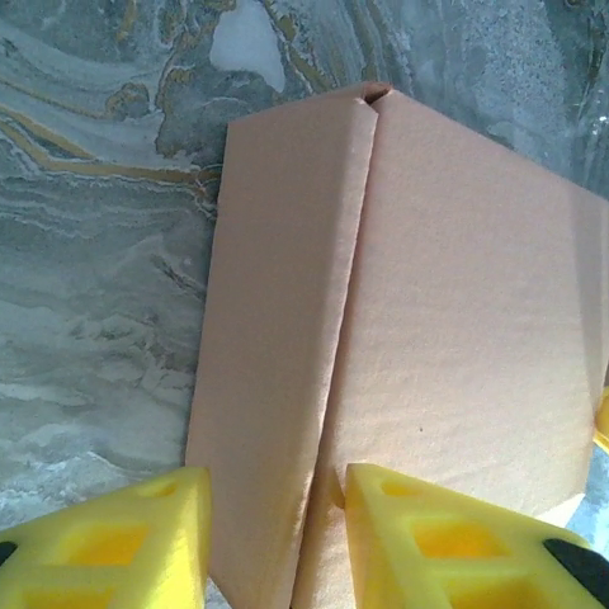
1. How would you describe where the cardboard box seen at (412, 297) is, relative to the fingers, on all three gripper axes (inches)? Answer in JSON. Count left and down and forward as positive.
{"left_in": -1.1, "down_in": -1.2, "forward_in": 0.8}
